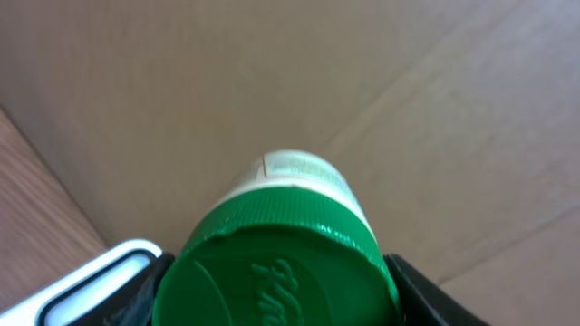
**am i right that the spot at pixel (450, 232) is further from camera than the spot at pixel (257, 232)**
yes

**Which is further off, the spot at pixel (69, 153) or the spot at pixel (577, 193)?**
The spot at pixel (69, 153), I'd say.

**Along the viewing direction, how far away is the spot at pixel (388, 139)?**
I'd estimate 223 mm.

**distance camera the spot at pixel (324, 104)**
235 mm or so.

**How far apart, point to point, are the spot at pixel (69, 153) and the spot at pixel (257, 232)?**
I'd say 369 mm.

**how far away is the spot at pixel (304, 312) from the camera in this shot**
Depth: 72 mm.

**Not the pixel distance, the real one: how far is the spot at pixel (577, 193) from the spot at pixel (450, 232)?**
Looks like 79 mm.

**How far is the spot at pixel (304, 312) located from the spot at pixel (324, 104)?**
Best guess: 185 mm.

